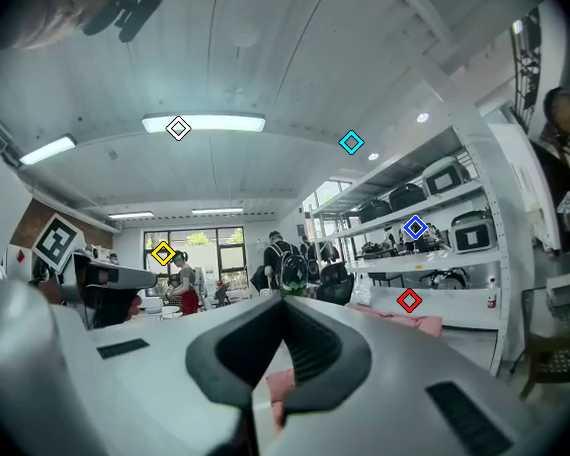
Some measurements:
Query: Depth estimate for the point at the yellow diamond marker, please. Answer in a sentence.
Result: The distance between the lens and the point at the yellow diamond marker is 14.3 feet.
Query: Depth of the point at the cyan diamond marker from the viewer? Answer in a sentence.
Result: The point at the cyan diamond marker appears at a camera distance of 6.4 feet.
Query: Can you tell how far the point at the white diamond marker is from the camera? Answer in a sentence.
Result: The camera is separated from the point at the white diamond marker by 3.6 feet.
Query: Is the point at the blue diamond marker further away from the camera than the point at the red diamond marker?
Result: yes
